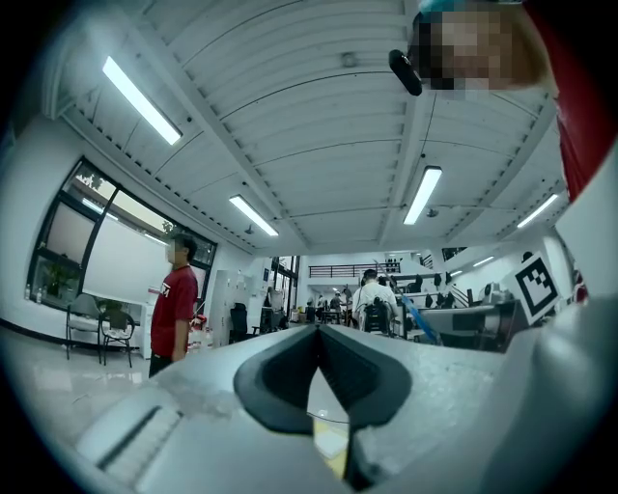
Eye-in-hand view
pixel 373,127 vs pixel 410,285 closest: Pixel 373,127.
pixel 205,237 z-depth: 304 cm.
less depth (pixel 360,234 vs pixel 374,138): Pixel 374,138.
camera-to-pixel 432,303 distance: 217 cm.
